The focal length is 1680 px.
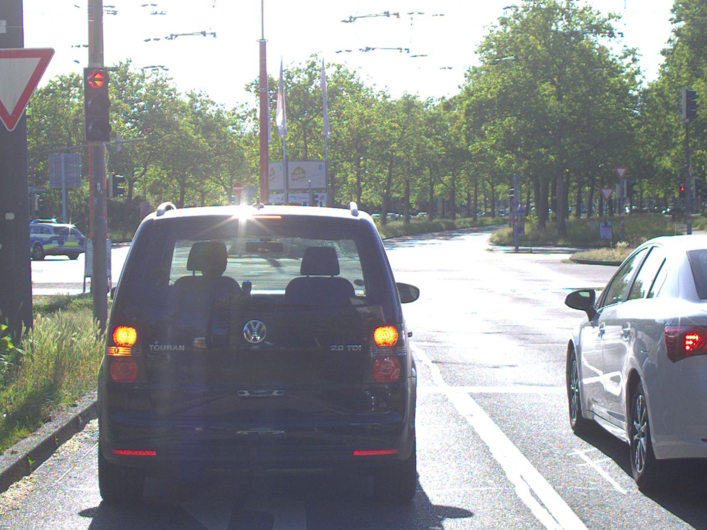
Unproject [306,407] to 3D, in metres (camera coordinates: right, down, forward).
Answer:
(-0.24, 0.72, 8.54)

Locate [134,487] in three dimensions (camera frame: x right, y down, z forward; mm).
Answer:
(-1160, 1173, 8900)

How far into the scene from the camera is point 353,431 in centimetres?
850

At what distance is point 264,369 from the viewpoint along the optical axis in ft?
28.0

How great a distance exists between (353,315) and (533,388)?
25.1 feet

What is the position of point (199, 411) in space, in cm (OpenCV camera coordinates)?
(-78, 74, 853)

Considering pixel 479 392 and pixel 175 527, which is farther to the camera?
pixel 479 392

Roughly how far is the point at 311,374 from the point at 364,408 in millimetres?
317

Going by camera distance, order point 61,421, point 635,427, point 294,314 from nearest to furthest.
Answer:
point 294,314 → point 635,427 → point 61,421

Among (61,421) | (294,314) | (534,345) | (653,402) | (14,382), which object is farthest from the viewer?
(534,345)

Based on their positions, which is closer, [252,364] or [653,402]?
[252,364]

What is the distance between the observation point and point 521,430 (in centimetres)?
1258

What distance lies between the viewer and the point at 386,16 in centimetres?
3080

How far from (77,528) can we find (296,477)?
115 cm

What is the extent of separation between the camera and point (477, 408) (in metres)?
14.1

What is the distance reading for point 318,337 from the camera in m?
8.49

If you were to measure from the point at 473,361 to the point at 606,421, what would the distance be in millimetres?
7125

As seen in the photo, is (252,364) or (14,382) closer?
(252,364)

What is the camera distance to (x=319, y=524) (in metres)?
8.72

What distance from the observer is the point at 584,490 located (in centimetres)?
981

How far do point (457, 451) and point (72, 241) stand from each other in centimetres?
5696

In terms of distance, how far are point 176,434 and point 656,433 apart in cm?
275

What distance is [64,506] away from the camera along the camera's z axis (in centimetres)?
911
